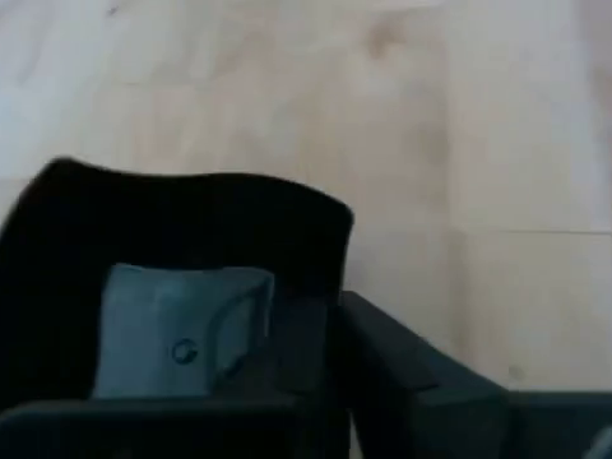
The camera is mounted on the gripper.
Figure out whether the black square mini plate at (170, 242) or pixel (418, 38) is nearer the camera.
The black square mini plate at (170, 242)
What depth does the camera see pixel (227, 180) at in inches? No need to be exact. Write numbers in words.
Five inches
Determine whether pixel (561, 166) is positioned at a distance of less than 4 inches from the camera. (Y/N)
N
